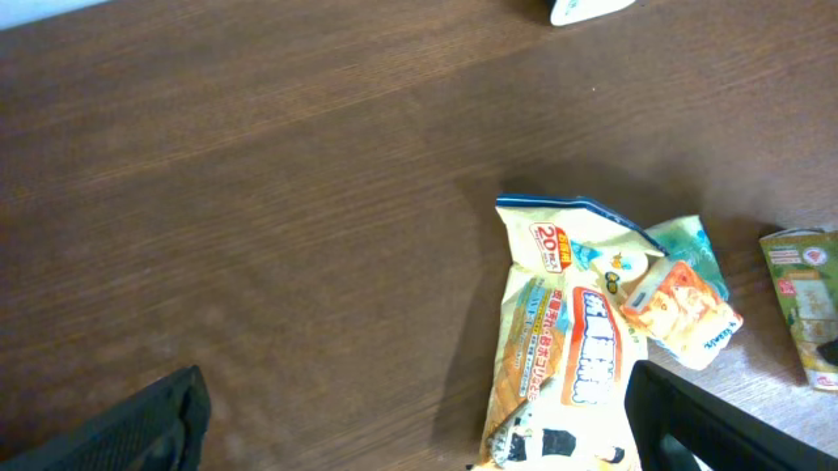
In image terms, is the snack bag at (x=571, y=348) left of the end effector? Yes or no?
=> No.
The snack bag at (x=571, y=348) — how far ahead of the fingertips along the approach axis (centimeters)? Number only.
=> 15.9
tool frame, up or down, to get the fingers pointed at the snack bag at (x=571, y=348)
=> down
